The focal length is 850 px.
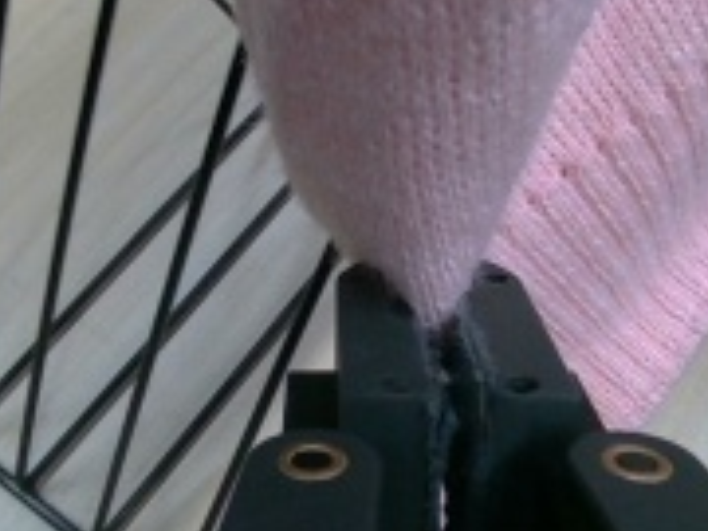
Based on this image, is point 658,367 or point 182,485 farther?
point 182,485

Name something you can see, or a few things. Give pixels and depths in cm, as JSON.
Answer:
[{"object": "knit", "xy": [438, 96], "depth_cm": 8.4}, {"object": "rack", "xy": [104, 273], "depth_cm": 31.4}]

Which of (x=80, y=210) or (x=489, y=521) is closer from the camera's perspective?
(x=489, y=521)

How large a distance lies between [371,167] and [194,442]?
0.718 ft

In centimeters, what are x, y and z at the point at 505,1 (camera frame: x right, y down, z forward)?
(1.4, -2.4, 7.7)

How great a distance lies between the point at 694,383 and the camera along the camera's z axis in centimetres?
31.8

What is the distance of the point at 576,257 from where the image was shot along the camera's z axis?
14.5 cm

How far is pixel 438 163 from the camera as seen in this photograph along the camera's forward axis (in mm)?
90

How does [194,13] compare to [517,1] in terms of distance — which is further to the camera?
[194,13]

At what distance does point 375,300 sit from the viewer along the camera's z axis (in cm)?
10.1

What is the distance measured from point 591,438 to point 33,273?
10.88 inches

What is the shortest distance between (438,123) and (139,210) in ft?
0.854

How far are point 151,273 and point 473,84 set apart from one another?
252 millimetres

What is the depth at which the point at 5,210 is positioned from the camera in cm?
32.4

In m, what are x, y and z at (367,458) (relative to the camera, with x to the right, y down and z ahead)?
(0.001, 0.016, 0.073)

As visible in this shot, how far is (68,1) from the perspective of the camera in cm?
37.2

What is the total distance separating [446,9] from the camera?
0.078 metres

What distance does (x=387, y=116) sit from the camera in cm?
8.7
